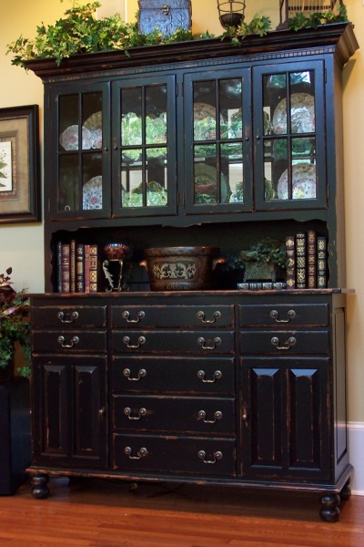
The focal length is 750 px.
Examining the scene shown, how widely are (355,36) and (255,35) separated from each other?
1.72ft

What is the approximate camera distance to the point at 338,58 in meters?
3.27

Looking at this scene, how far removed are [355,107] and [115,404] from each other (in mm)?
1708

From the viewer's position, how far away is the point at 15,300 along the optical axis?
147 inches

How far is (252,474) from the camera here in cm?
304

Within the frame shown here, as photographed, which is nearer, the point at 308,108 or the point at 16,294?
the point at 308,108

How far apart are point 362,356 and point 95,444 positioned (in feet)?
4.11

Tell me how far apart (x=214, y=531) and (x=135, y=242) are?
1.47 m

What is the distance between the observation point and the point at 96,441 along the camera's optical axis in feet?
10.7

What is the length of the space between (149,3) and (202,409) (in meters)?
1.82

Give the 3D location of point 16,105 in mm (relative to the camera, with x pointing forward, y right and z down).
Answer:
(3975, -875, -889)

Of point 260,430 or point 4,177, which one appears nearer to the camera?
point 260,430

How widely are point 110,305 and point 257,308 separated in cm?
65

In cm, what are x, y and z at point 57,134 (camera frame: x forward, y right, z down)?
(351, -58, -65)

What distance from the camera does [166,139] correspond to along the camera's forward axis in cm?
334

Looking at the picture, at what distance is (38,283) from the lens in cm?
392

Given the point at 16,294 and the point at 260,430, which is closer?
the point at 260,430

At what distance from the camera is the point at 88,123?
11.4 feet

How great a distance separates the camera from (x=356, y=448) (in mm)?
3363

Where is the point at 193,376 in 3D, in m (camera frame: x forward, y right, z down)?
(3.12, 0.05, 0.43)

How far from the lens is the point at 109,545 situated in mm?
2732
